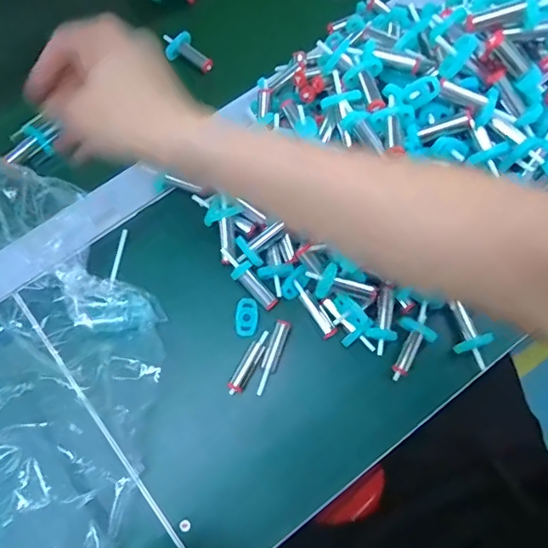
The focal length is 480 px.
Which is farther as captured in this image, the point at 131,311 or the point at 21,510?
the point at 131,311

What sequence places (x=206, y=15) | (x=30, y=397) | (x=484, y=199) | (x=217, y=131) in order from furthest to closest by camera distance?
(x=206, y=15)
(x=30, y=397)
(x=217, y=131)
(x=484, y=199)

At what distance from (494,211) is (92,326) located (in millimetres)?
292

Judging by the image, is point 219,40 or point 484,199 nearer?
point 484,199

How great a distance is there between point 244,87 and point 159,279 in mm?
678

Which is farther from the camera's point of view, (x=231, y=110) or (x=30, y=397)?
(x=231, y=110)

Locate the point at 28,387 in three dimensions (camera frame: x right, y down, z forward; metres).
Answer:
(-0.181, 0.084, 0.341)

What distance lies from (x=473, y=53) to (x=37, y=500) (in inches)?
17.94

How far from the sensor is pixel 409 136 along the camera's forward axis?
14.88 inches

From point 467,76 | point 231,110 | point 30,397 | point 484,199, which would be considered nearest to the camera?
point 484,199

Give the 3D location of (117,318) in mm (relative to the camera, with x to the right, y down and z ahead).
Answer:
(-128, 37, 387)

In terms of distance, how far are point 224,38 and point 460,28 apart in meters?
0.641

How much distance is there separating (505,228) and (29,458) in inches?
13.81

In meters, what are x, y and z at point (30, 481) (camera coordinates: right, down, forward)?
(-0.177, 0.150, 0.334)

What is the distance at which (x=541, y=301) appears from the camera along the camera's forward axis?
10.41 inches

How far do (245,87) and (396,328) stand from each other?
2.421 feet

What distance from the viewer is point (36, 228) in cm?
40.8

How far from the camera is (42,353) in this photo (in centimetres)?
36.8

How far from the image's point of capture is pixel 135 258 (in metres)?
0.431

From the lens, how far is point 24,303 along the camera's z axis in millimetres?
392

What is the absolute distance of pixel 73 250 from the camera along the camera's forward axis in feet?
1.320

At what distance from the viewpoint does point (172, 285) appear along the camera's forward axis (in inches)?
17.43

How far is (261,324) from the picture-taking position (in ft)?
1.341
